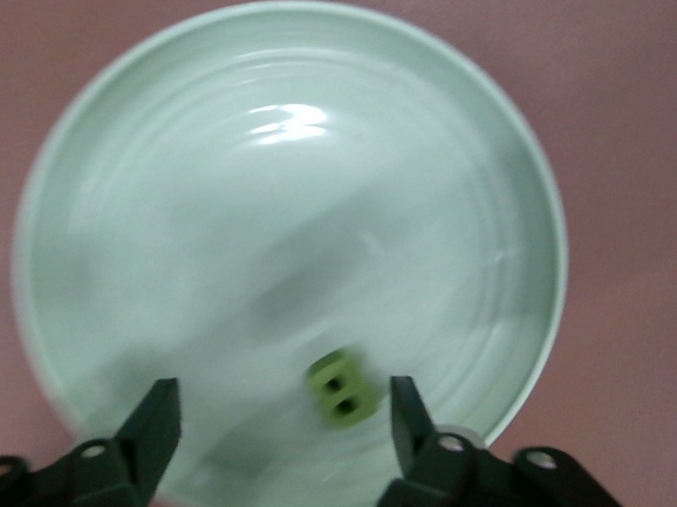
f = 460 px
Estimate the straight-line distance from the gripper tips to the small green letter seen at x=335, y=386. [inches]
Close to 1.4in.

